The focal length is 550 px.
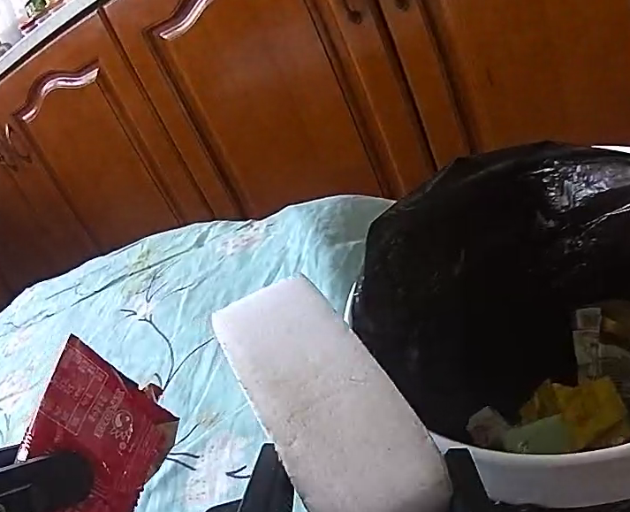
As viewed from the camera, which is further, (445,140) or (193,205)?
(193,205)

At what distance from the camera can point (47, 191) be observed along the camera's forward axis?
119.4 centimetres

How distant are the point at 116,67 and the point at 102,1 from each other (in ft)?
0.436

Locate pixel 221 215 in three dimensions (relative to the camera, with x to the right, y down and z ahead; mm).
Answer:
(-186, -82, 1069)

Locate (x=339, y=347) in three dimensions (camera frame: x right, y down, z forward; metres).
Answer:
(0.006, 0.020, 0.121)

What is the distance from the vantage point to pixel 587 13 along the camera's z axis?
0.628m

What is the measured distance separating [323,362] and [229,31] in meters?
0.813

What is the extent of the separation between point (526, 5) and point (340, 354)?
2.317ft

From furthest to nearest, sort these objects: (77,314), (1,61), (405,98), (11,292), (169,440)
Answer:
(11,292) > (1,61) > (405,98) > (77,314) > (169,440)

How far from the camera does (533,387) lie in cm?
31.9

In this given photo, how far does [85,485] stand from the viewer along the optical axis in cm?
15.7

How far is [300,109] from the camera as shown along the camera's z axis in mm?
872

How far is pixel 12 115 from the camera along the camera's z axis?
1.078m

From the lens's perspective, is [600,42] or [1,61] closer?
[600,42]

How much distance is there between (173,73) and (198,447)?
0.790 m

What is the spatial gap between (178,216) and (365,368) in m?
1.047

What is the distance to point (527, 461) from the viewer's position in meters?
0.146

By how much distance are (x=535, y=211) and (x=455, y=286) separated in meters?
0.064

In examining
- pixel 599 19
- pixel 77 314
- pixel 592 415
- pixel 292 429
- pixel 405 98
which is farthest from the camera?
pixel 405 98

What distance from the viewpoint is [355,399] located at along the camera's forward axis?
0.108 meters

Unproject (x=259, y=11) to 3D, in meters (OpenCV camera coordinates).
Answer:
(-0.091, -0.380, 0.781)

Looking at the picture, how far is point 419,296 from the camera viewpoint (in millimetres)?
270

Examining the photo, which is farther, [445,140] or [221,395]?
[445,140]
